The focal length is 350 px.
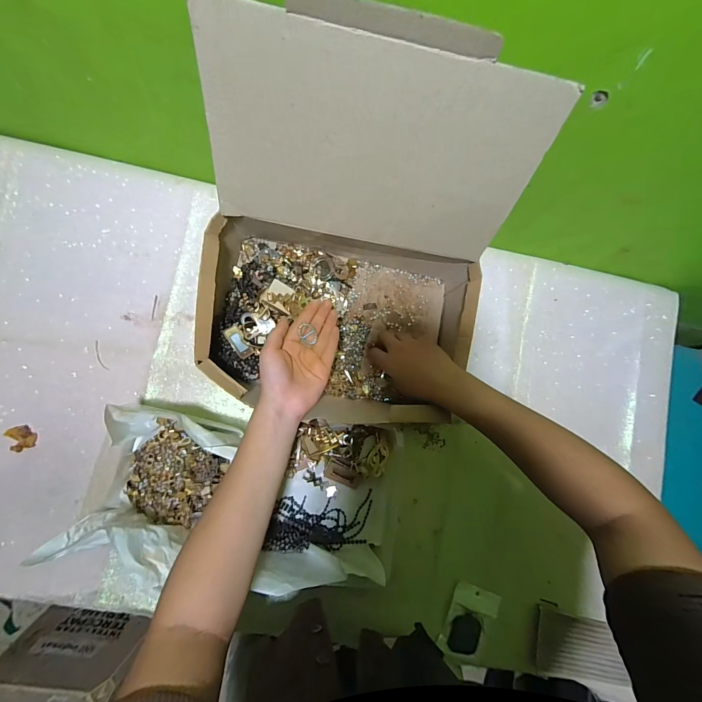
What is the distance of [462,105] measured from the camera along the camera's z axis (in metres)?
0.299

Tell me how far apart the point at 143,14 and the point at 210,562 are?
462 mm

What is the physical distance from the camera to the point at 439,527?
1.640ft

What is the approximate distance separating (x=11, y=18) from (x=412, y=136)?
37.9cm

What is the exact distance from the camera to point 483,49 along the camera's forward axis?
0.262 metres

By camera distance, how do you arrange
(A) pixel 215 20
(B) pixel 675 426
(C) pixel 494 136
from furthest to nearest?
(B) pixel 675 426 > (C) pixel 494 136 > (A) pixel 215 20

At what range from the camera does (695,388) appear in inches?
26.85

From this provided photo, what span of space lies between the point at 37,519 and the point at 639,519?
0.674m

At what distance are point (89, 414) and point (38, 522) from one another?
0.149 meters

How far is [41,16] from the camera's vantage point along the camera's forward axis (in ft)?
0.999

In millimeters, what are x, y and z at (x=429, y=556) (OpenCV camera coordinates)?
(112, 293, 496)

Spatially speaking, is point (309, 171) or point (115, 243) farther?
point (115, 243)

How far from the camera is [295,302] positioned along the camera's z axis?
0.458 meters

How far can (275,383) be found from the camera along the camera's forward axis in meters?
0.374

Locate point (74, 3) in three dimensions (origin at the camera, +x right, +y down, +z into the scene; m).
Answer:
(-0.228, -0.287, 0.288)

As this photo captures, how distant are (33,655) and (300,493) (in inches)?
33.30

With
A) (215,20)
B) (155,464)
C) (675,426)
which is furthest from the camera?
(675,426)

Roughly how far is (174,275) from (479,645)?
685mm

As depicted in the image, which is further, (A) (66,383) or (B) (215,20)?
(A) (66,383)

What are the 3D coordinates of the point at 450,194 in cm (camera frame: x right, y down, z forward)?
(10.4, -16.3, 36.4)

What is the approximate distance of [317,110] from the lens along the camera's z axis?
1.036 ft

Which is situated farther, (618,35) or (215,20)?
(215,20)

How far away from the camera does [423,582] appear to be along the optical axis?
49.2cm
